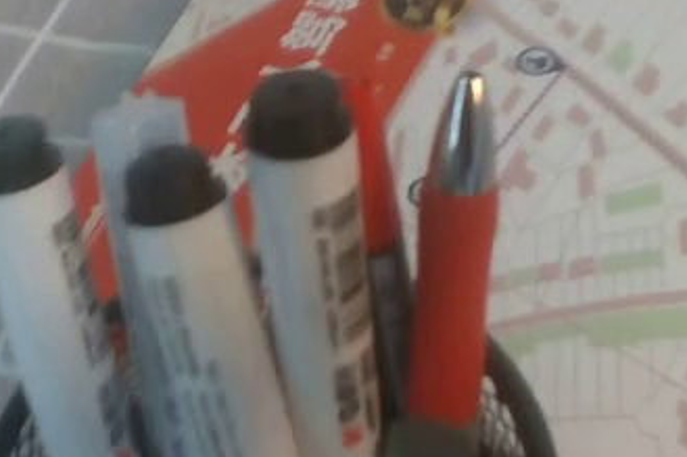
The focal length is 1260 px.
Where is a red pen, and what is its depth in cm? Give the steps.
Location: (449, 284)
Opposite edges: (418, 248), (491, 252)
Apparent span = sqrt((491 - 418)^2 + (252 - 248)^2) = 73 px
Physical span ≈ 1.1 cm
Depth = focal length * physical span / apparent span = 1260 * 1.1 / 73 = 19.0 cm
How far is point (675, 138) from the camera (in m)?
0.325
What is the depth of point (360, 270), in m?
0.189
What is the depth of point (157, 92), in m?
0.369
